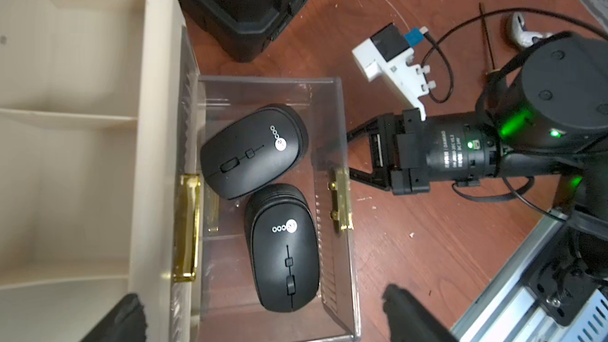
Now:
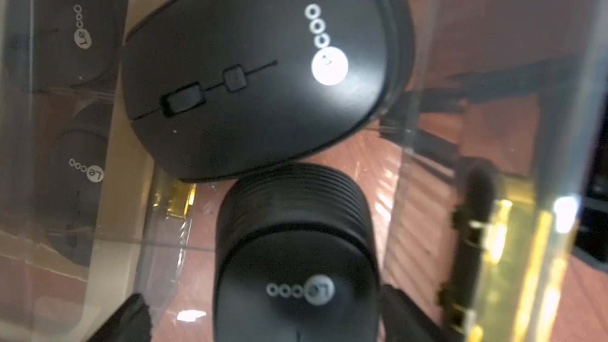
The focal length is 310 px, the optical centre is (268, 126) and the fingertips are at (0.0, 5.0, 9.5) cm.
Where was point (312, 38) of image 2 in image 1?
[273, 136]
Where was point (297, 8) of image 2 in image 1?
[267, 127]
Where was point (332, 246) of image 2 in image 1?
[293, 208]
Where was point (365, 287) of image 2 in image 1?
[308, 221]
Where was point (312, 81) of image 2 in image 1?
[275, 150]
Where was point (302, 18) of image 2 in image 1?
[269, 130]
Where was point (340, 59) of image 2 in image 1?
[283, 141]
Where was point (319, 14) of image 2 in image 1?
[274, 128]
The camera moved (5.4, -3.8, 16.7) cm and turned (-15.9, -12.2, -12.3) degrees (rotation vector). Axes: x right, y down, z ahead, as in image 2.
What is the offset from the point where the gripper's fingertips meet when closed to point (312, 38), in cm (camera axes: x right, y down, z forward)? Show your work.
Same point in image 1: (273, 136)
Lens distortion: small
With the camera's turn undone = (273, 136) rotated by (15.9, 12.2, 12.3) degrees = (349, 56)
Disparity in x = 349 - 312 = 37 px
Pixels from centre = 349 - 268 = 81 px
Depth = (focal length * move right - pixels from centre * move ahead) / disparity = (310 * 5.4 - 81 * 16.7) / 37 = (1674 - 1352.7) / 37 = 321.3 / 37 = 8.7 cm
Right of the camera: about 1.2 cm
Down from the camera: about -2.3 cm
Offset = (right, down, depth) - fingertips = (1.2, -2.3, 8.7) - (0.0, 5.0, 9.5) = (1.2, -7.3, -0.8) cm
Is that point where the fingertips would close? no
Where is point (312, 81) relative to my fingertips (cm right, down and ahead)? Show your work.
Same point in image 1: (275, 150)
Lens distortion: small, but non-square pixels can throw off triangulation
Depth: about 9.2 cm
Right of the camera = (x - centre x) * depth / focal length = (312 - 268) * 9.2 / 310 = 1.3 cm
Down from the camera = (y - centre y) * depth / focal length = (81 - 126) * 9.2 / 310 = -1.3 cm
Offset = (right, down, depth) - fingertips = (1.3, -1.3, 9.2) - (0.0, 5.0, 9.5) = (1.3, -6.3, -0.3) cm
Is that point where the fingertips would close? no
